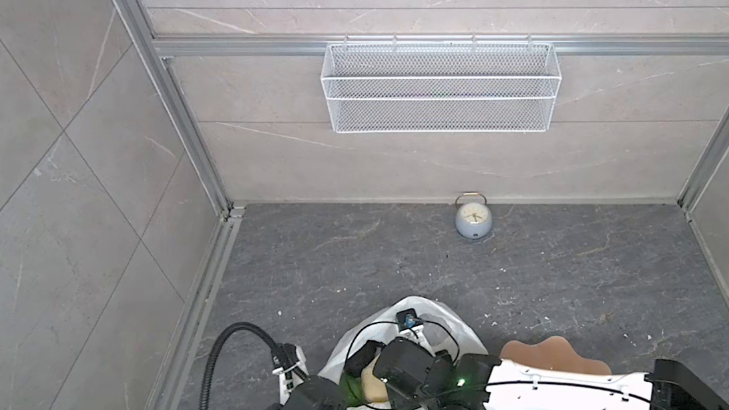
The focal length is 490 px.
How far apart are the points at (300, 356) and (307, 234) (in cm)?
49.5
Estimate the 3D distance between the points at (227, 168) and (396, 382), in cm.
81.1
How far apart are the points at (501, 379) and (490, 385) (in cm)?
1.4
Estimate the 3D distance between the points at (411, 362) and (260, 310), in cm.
54.2
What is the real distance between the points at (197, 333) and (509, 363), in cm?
73.4
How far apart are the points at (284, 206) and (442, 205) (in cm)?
39.9
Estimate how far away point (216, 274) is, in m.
1.124
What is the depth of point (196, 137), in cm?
109.0
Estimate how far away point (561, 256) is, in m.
1.127
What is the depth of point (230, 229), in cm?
120.8
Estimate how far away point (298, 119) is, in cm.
107.3
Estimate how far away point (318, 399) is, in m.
0.584
